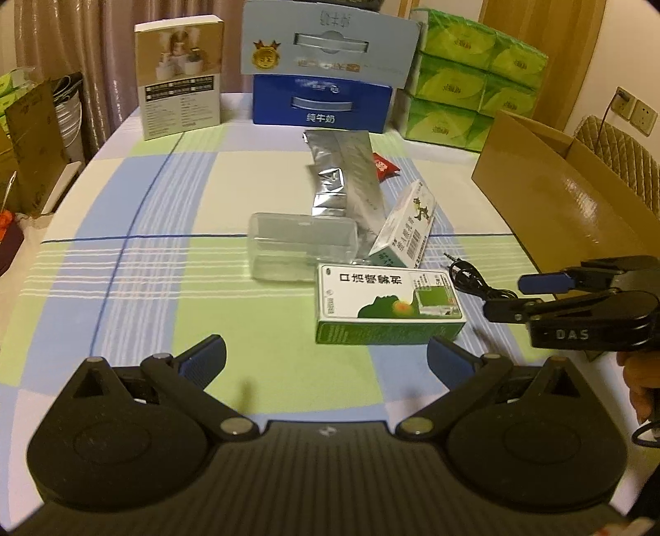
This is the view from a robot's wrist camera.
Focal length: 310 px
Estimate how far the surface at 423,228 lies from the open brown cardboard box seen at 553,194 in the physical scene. Straight line: 178 mm.
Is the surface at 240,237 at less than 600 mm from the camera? yep
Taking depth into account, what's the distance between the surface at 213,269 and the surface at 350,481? That's roughly 242 mm.
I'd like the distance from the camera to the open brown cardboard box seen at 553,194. Depth: 286 mm.
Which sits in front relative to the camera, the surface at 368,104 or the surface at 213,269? Closer: the surface at 213,269
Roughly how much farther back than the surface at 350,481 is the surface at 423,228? 253 mm more distance.
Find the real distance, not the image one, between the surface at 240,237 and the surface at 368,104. Roughly 337 mm.
